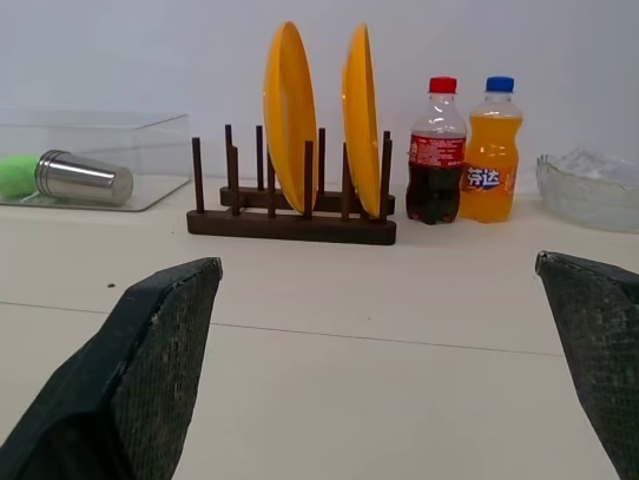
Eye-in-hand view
Input: Okay, the cola bottle @ <433, 151> versus pixel <150, 258>: which one's closer to the camera?
Output: Pixel <150, 258>.
Input: Taking depth into account, what's the distance between the orange bottle @ <488, 149> and the cola bottle @ <433, 151>?
Output: ~6.3 centimeters.
Input: Which one is closer up, pixel <368, 140> or the orange bottle @ <488, 149>?
Output: Pixel <368, 140>.
Input: From the camera, how far is pixel <401, 296>?
Output: ~34.9 centimeters.
